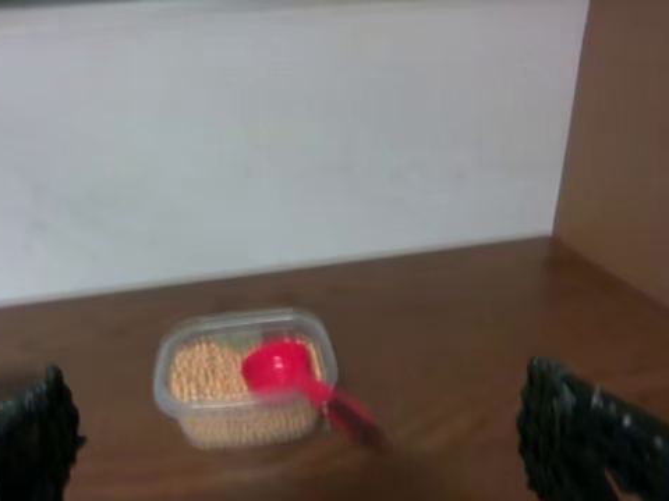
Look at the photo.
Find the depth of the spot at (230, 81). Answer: 55.7 centimeters
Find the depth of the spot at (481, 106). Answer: 67.9 centimeters
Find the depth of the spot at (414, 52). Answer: 61.5 centimeters
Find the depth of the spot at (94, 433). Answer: 40.7 centimeters
